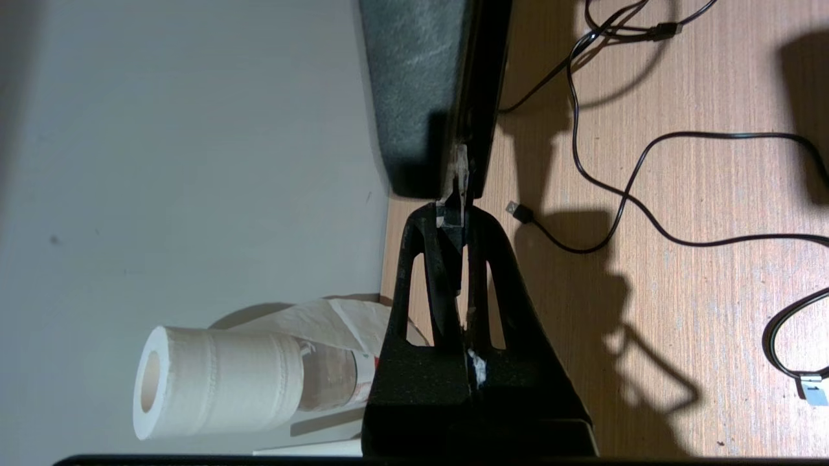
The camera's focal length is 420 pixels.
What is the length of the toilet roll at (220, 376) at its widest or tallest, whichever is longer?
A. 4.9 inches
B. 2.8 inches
A.
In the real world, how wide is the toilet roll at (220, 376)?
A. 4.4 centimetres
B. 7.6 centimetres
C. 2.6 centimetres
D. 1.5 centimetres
B.
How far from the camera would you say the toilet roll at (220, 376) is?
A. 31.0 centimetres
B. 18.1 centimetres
A.
